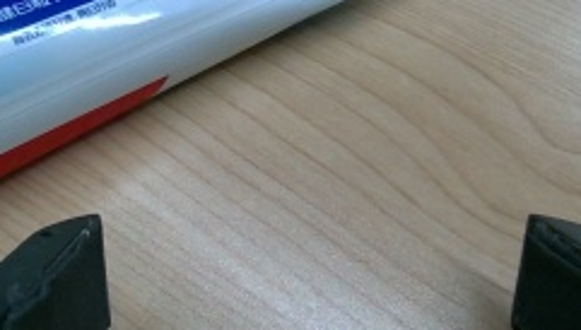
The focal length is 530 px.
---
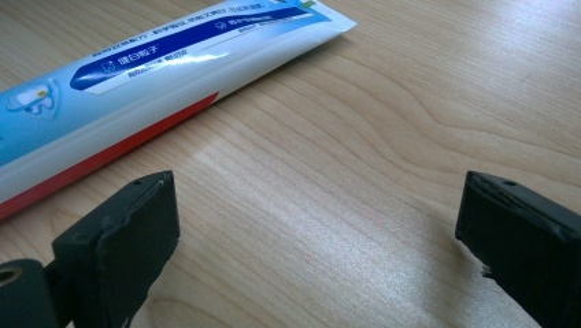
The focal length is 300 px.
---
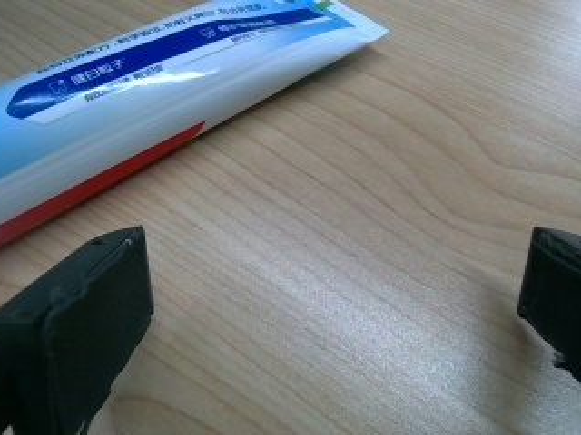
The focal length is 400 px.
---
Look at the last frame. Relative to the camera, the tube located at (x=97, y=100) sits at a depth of 11.1 centimeters.
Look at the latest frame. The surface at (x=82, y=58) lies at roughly 11.7 centimeters from the camera.
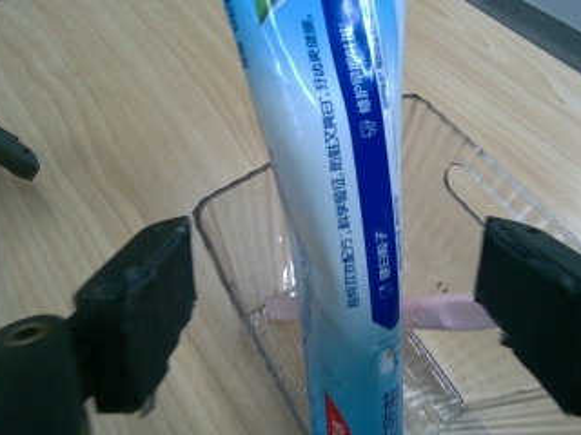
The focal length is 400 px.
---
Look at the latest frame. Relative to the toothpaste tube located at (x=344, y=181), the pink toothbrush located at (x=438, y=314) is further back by 2.7 centimeters.
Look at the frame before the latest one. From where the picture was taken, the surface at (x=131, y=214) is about 12.5 centimeters away.
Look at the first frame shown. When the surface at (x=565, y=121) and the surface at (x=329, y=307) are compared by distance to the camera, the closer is the surface at (x=329, y=307).
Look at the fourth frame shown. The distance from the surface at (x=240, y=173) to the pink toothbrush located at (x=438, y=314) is 16.9 centimeters.
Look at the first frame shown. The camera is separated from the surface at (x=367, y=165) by 12.7 centimeters.
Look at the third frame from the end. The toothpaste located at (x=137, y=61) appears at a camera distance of 11.2 centimeters.
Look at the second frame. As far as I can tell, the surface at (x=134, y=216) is 6.5 centimeters from the camera.
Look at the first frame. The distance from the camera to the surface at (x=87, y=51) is 11.4 centimeters.
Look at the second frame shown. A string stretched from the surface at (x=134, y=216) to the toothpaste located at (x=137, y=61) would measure 7.3 centimeters.
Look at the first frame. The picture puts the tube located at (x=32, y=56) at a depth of 10.9 centimeters.
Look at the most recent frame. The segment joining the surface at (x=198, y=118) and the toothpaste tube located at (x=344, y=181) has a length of 21.3 centimeters.
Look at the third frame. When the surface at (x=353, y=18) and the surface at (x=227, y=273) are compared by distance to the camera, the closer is the surface at (x=227, y=273).
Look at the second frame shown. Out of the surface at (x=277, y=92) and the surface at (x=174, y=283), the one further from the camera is the surface at (x=277, y=92).
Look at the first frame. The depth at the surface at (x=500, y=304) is 10.8 centimeters.
